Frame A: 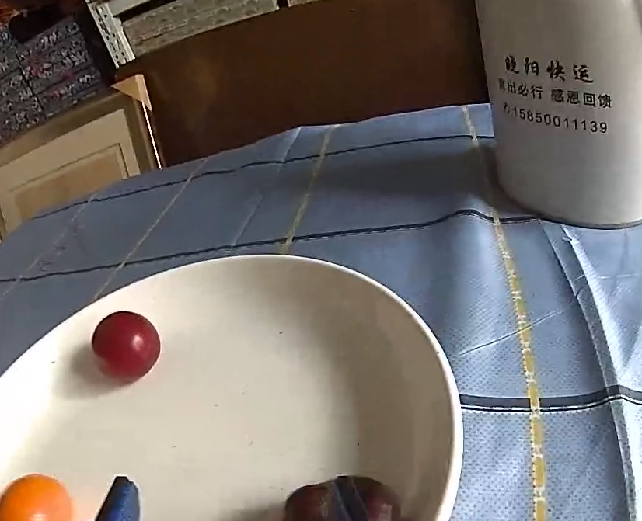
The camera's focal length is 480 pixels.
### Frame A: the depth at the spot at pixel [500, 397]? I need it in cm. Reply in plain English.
Around 20.2 centimeters.

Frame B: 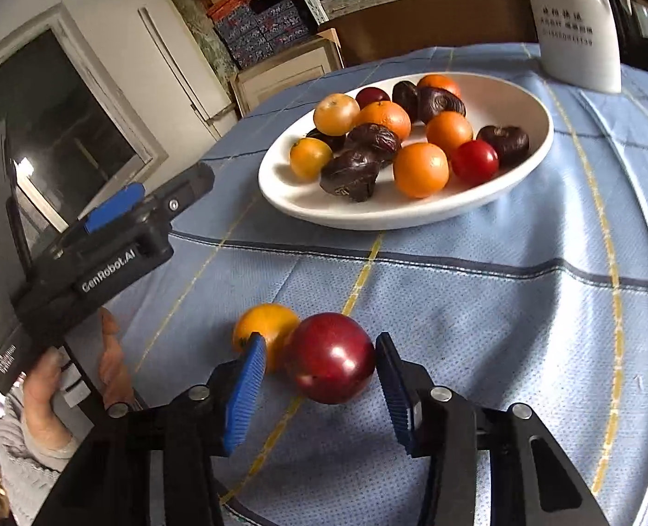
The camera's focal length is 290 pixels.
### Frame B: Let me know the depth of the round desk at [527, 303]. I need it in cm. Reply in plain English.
The depth is 11.4 centimeters.

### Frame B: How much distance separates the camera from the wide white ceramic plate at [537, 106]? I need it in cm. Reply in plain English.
The camera is 15.5 centimeters from the wide white ceramic plate at [537, 106].

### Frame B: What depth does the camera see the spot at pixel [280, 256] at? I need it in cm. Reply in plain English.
The depth is 21.6 centimeters.

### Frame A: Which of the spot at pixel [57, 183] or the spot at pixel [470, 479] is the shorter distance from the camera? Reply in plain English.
The spot at pixel [470, 479] is the nearer one.

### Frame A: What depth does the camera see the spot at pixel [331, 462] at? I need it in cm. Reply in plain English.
The depth is 18.5 centimeters.

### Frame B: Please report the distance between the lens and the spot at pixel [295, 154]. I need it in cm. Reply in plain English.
I'd say 22.7 centimeters.

